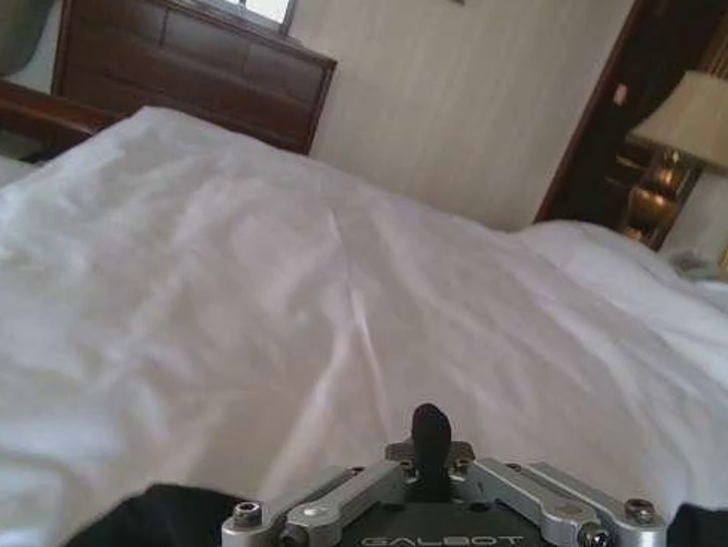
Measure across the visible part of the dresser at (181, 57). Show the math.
Real size ~ 115.8 cm
Opposite edges: (60, 32), (328, 88)
Size in the image = sqrt((328 - 60)**2 + (88 - 32)**2) = 274 px
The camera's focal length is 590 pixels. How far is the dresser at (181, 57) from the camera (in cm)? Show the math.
Distance = focal length * real size / size in the image = 590 * 115.8 / 274 = 249.4 cm
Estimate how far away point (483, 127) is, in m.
3.519
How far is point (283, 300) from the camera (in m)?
0.615
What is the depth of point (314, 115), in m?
2.835
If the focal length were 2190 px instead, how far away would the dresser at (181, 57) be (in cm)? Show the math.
Distance = focal length * real size / size in the image = 2190 * 115.8 / 274 = 925.6 cm
